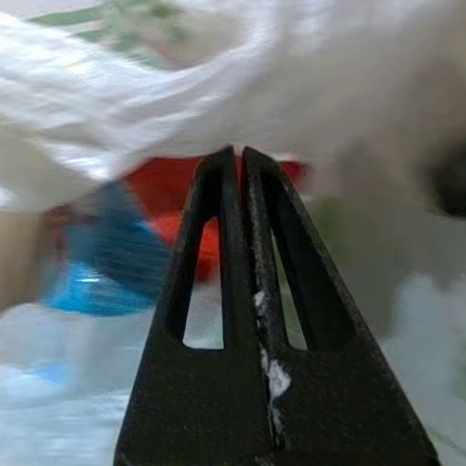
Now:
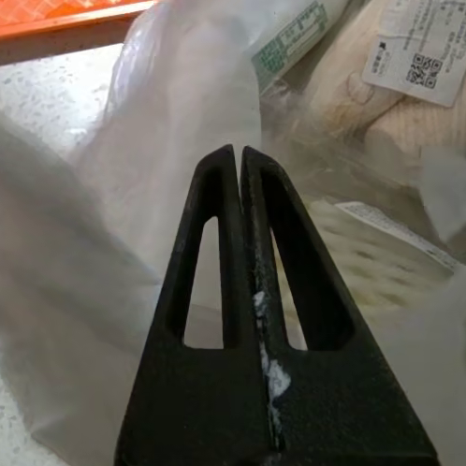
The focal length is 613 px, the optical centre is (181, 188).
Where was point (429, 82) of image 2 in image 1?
out of view
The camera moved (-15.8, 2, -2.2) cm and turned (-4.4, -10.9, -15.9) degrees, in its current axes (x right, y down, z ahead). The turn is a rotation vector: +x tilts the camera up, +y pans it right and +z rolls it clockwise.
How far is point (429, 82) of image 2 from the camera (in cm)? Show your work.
Same point in image 1: out of view, so can't triangulate
Depth ≈ 26.2 cm
